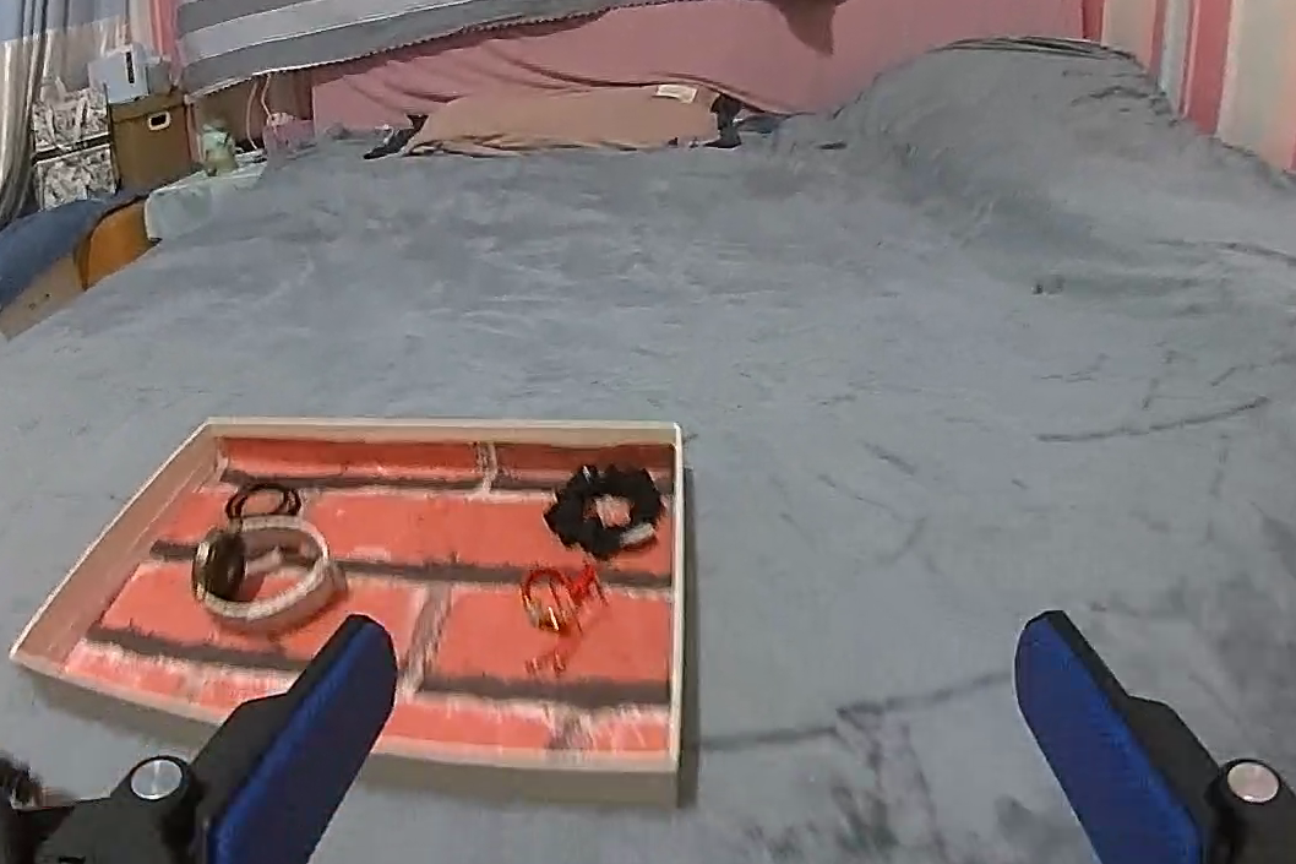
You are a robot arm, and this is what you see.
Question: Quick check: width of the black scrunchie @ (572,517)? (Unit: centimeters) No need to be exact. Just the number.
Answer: 6

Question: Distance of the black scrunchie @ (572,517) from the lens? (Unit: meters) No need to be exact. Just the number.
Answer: 0.41

